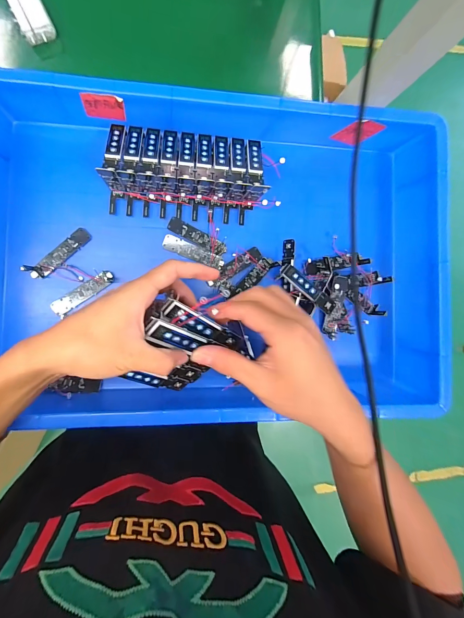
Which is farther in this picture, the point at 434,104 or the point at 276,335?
the point at 434,104

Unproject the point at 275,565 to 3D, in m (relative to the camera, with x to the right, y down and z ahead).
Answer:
(0.032, 0.200, 0.259)

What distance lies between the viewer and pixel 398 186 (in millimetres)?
420

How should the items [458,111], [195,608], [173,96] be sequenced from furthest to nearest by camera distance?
[458,111]
[173,96]
[195,608]

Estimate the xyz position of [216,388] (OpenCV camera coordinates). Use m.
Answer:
(-0.022, 0.095, 0.375)

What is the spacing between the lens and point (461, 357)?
162.6 cm

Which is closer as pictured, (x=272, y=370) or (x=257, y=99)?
(x=272, y=370)

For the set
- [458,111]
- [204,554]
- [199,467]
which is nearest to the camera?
[204,554]

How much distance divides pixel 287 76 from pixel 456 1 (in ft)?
0.936

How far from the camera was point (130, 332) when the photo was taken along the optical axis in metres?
0.221

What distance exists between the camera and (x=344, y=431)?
0.248 meters

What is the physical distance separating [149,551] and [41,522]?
0.100 metres

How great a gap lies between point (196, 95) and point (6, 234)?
0.278 metres

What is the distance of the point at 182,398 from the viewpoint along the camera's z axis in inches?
14.47

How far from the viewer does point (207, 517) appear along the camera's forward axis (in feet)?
0.917

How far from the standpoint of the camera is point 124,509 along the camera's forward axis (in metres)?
0.265

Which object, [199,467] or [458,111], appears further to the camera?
[458,111]

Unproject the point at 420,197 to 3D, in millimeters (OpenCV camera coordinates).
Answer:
(243, -148, 388)

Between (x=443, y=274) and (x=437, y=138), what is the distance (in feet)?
0.545

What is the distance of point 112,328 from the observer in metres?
0.216

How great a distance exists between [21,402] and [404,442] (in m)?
2.232

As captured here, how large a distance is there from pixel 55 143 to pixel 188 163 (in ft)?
0.662

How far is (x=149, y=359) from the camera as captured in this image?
227 mm
